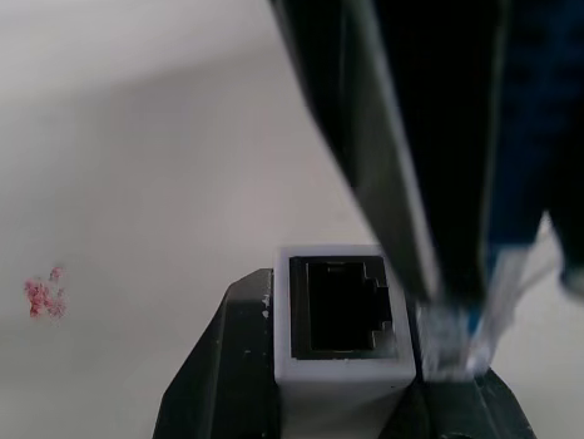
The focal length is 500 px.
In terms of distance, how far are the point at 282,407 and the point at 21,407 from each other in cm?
5.4

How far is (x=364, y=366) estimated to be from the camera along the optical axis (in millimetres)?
65

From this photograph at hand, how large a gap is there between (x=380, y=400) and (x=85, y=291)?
0.066 meters

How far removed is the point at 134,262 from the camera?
0.106 meters

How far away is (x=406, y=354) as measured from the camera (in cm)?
6.6

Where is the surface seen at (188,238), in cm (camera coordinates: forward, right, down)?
(10.8, -2.3, 0.4)

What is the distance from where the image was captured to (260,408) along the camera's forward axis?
0.059 metres

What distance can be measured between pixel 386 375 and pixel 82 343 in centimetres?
6.3

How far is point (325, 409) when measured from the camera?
70 millimetres

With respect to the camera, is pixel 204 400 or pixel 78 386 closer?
pixel 204 400

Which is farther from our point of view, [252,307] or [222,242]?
[222,242]

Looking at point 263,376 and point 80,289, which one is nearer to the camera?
point 263,376

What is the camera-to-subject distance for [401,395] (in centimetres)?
6.9

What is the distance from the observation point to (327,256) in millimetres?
77

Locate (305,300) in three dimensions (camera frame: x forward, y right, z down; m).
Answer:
(0.071, 0.002, 0.012)

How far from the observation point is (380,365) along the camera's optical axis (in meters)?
0.065

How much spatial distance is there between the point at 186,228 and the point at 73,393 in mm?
40
